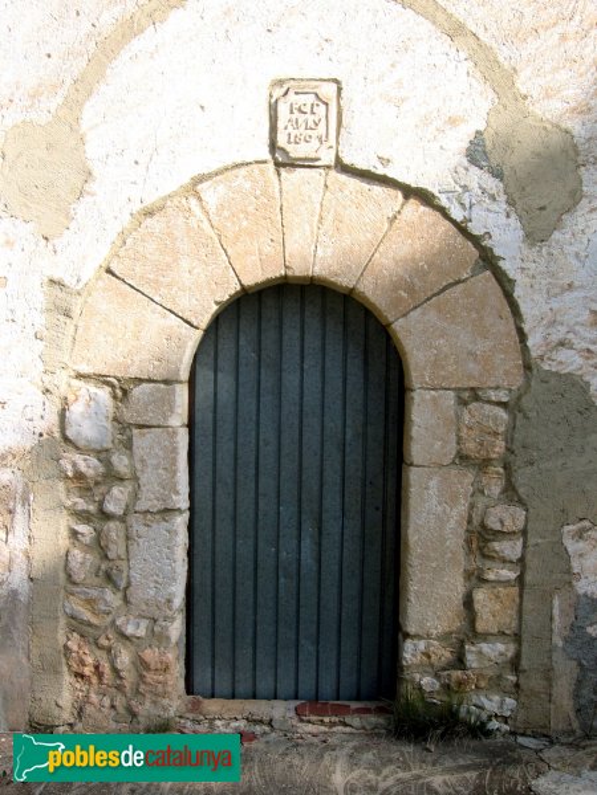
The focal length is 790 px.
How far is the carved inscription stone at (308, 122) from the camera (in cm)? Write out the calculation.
Edge pixels: (306, 79), (306, 166)
Actual span ≈ 32.3 cm
Span in pixels = 166 - 79 = 87 px
Distance from the camera = focal length × actual span / span in pixels = 790 × 32.3 / 87 = 293.3 cm
